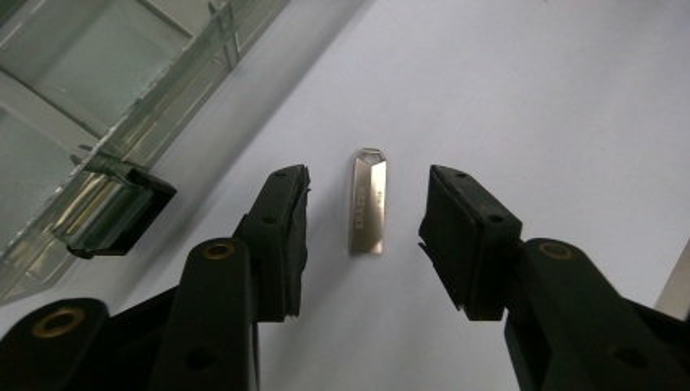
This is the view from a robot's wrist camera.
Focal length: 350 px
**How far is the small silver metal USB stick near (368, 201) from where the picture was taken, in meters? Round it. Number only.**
0.13

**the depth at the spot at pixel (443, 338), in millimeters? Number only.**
137

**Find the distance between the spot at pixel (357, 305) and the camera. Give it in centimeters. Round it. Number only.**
13

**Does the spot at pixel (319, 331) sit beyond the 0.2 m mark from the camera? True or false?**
False

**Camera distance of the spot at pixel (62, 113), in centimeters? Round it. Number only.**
12

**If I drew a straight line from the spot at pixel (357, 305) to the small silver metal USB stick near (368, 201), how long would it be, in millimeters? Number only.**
39

